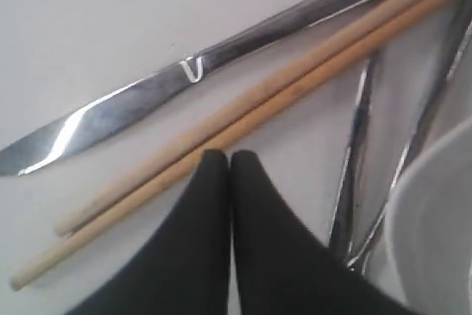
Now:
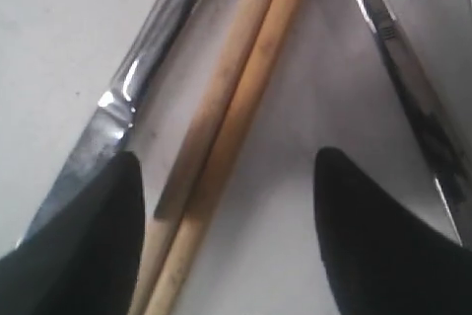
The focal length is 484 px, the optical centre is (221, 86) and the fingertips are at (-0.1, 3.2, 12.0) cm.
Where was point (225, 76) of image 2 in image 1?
[265, 90]
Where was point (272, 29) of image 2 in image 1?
[305, 83]
